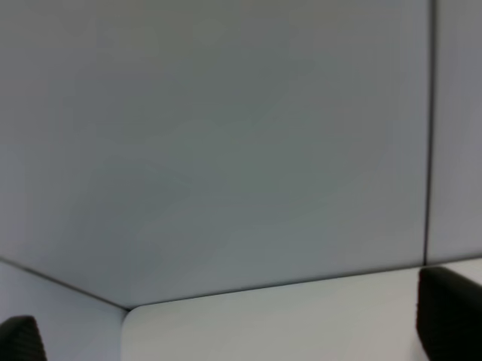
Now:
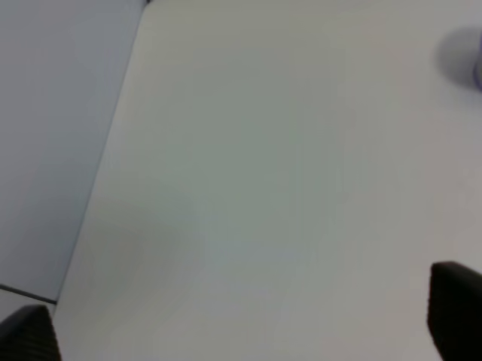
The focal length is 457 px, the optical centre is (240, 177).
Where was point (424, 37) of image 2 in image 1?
[377, 346]
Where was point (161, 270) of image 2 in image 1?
out of view
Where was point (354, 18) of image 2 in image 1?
[306, 321]
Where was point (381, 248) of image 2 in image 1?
out of view
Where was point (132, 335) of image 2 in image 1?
out of view
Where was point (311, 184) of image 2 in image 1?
out of view
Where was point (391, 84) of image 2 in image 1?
out of view
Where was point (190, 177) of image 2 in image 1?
out of view
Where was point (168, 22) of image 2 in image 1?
[131, 329]
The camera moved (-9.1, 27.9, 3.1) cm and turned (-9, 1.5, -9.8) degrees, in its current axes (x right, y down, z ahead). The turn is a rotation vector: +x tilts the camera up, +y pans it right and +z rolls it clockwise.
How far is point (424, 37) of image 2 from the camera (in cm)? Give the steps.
Match in image 1: (377, 346)
Lens distortion: small
With the camera's turn undone = (377, 346) rotated by (9, -1.5, 9.8) degrees = (335, 286)
Shift in y = 286 - 37 = 249 px
Pixels from centre = 286 - 177 = 109 px
Depth = (focal length * move down - pixels from centre * move ahead) / shift = (457 * 27.9 - 109 * 3.1) / 249 = (12750.3 - 337.9) / 249 = 12412.4 / 249 = 49.8 cm
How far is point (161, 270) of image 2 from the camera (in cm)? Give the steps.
Match in image 1: out of view, so can't triangulate
Depth ≈ 45.4 cm
